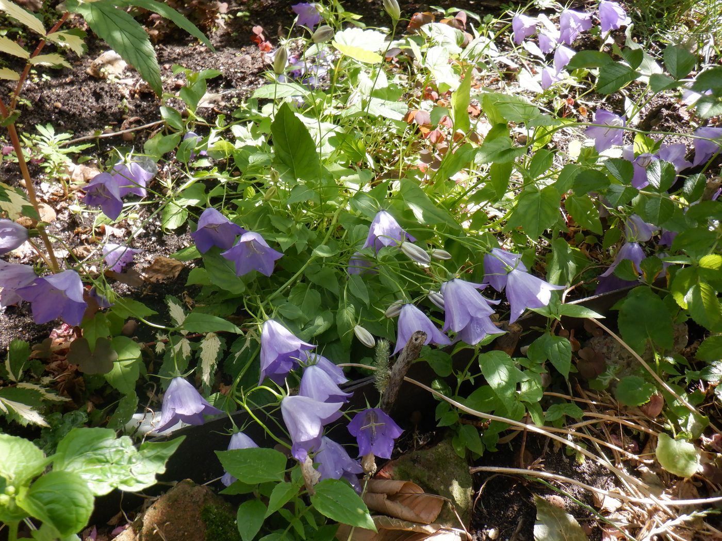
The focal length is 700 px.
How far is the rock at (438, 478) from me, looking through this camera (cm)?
It's roughly 48.0 cm from the lens.
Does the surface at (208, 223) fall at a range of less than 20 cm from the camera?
no
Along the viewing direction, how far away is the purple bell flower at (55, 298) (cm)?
Approximately 46.1 cm.
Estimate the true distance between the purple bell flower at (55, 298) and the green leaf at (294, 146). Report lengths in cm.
It comes to 18.9 cm.
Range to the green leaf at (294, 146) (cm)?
47.7 cm or so.
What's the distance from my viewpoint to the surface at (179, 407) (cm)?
43.6 cm, roughly.
